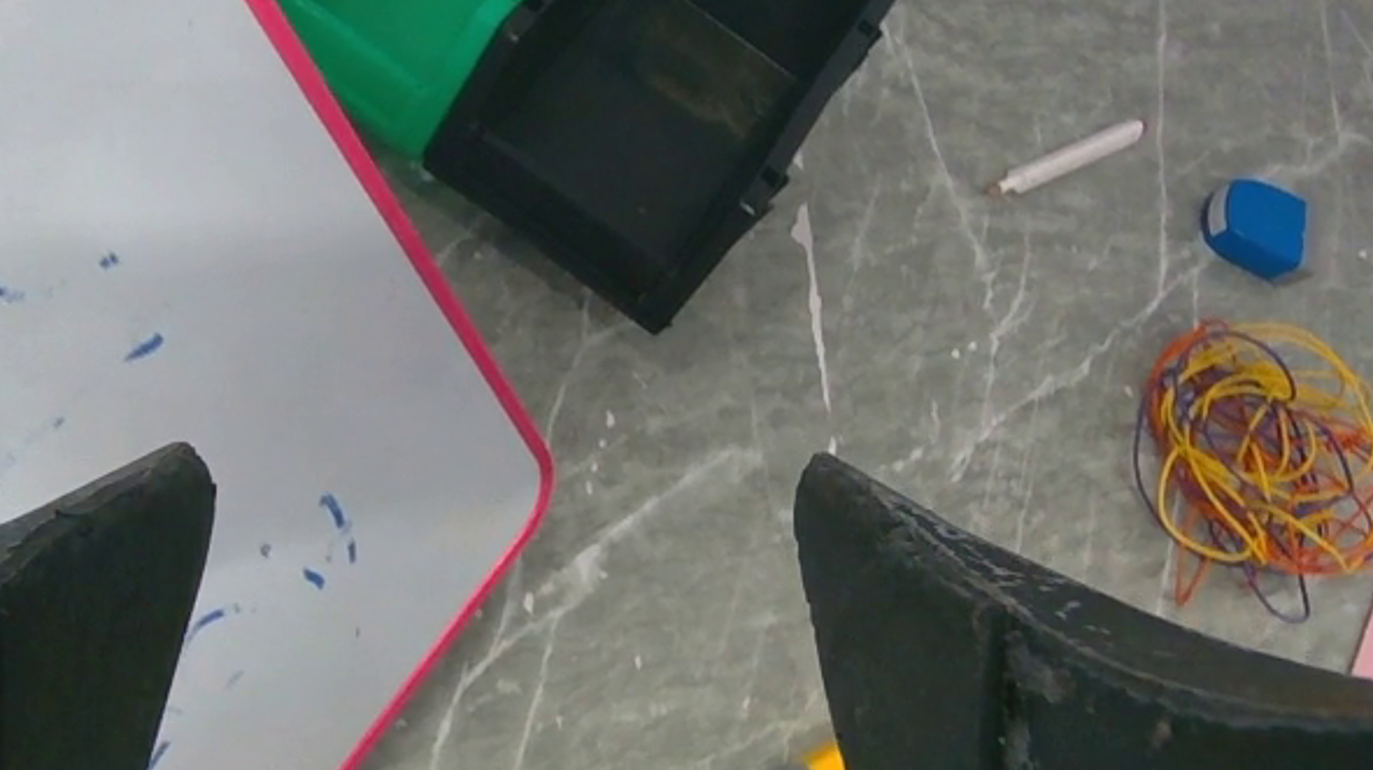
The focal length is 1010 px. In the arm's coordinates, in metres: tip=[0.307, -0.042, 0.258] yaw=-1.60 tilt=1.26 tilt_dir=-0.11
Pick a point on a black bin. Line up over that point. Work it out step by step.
Black bin: at (662, 68)
Where the gripper would land: (393, 603)
Gap right in the picture ≈ 0.118 m
Gap up in the picture ≈ 0.259 m
Picture right, in the arm's axes = (cos(yaw), sin(yaw)) = (cos(-1.60), sin(-1.60)) = (-0.029, -1.000)
Picture up, in the arm's axes = (-sin(yaw), cos(yaw)) = (1.000, -0.029)
Move = gap right × picture right + gap up × picture up = 0.118 × (-0.029, -1.000) + 0.259 × (1.000, -0.029) = (0.256, -0.126) m
Goal = tip + move = (0.307, -0.042) + (0.256, -0.126) = (0.563, -0.168) m
Distance to move = √(0.256² + (-0.126)²) = 0.285 m
Lined up before the move (within 0.02 m)? 0.285 ≥ 0.02, so no
